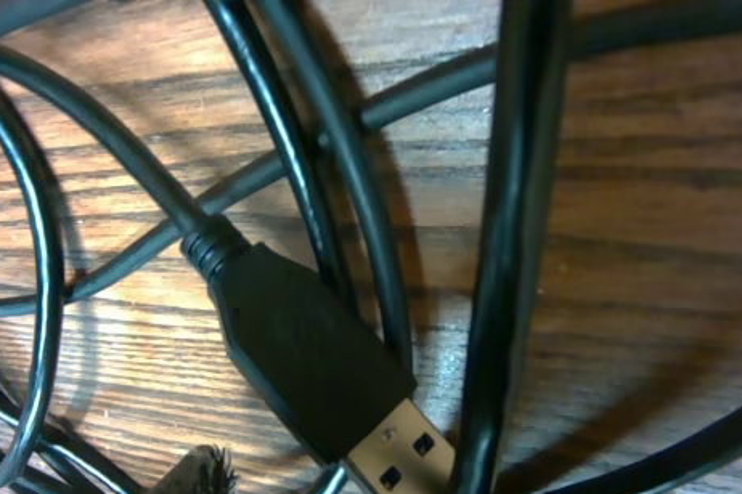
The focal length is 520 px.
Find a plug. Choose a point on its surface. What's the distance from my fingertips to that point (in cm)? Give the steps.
Where the fingertips would meet: pixel (336, 477), depth ≈ 9.5 cm
Plug: pixel (315, 361), depth ≈ 7.3 cm
Ahead = object depth − fingertip depth = 7.3 − 9.5 = -2.2 cm
Right of the fingertips ≈ -0.3 cm
Down from the fingertips ≈ -2.4 cm
Straight-line distance = √(ahead² + right² + down²) = √((-2.2)² + (-0.3)² + (-2.4)²) = 3.3 cm
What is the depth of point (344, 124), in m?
0.069
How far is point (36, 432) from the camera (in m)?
0.123
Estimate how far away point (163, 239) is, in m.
0.090
